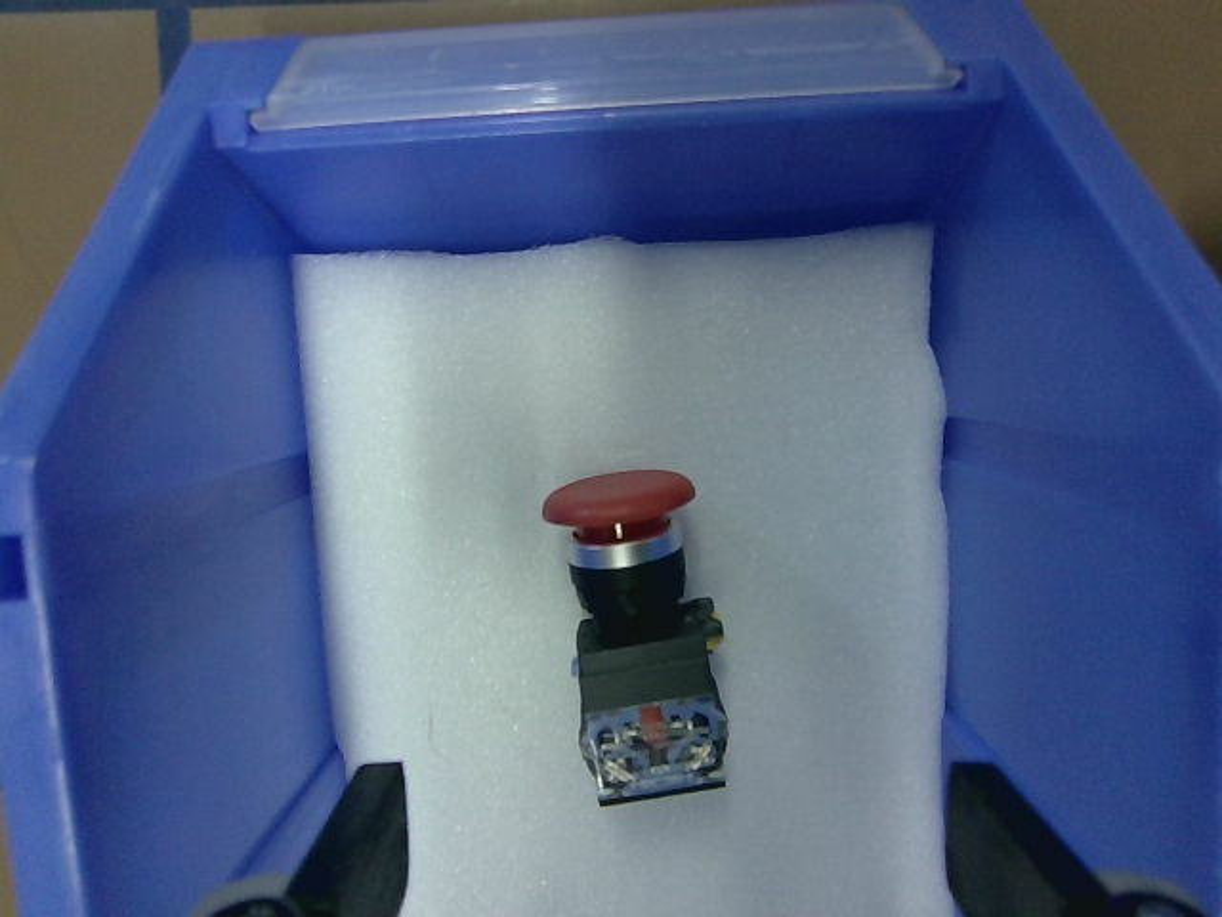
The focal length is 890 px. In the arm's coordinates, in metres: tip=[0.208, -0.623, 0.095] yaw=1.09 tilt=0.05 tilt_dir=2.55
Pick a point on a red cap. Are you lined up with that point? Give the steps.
Red cap: at (613, 507)
Where the gripper would land: (667, 681)
Gap right in the image ≈ -0.011 m
Gap up in the image ≈ 0.044 m
Image right, in the arm's axes = (cos(yaw), sin(yaw)) = (cos(1.09), sin(1.09)) = (0.462, 0.887)
Image up, in the arm's axes = (-sin(yaw), cos(yaw)) = (-0.887, 0.462)
Move = gap right * image right + gap up * image up = -0.011 * (0.462, 0.887) + 0.044 * (-0.887, 0.462) = (-0.044, 0.011) m
Target = tip + move = (0.208, -0.623) + (-0.044, 0.011) = (0.164, -0.612) m
Distance to move = sqrt((-0.044)^2 + 0.011^2) = 0.045 m
Lined up (within 0.02 m)? 0.045 >= 0.02, so no
